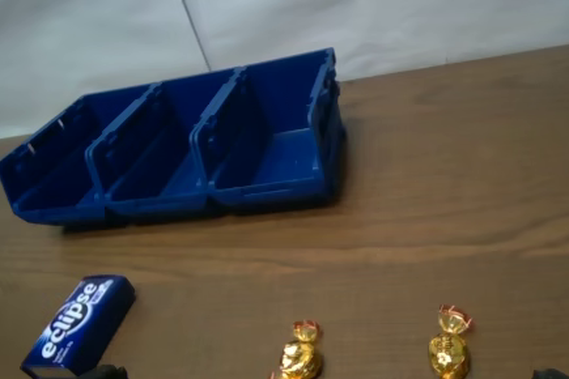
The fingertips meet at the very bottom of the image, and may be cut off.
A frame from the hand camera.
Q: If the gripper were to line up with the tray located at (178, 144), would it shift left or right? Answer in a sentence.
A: The tray located at (178, 144) lies to the gripper's left.
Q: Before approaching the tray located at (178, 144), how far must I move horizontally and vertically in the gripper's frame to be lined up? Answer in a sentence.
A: The sideways and vertical offset from the gripper's axis to the tray located at (178, 144) is 0.180 m to the left and 0.059 m down.
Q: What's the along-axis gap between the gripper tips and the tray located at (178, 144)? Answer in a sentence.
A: The forward distance from the fingertips along the gripper's axis to the tray located at (178, 144) is 0.394 m.
